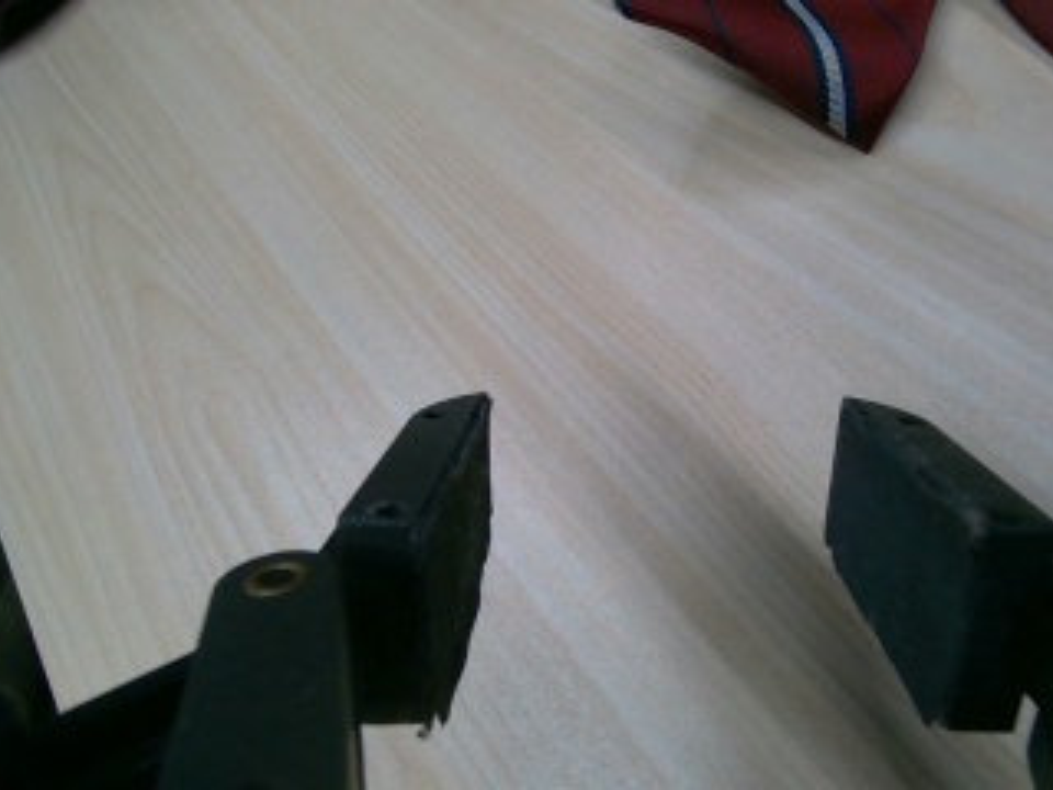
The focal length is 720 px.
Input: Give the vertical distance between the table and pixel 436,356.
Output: 0.0 inches
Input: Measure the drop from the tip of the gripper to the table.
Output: 1.2 inches
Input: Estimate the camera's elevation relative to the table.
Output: 5.4 inches
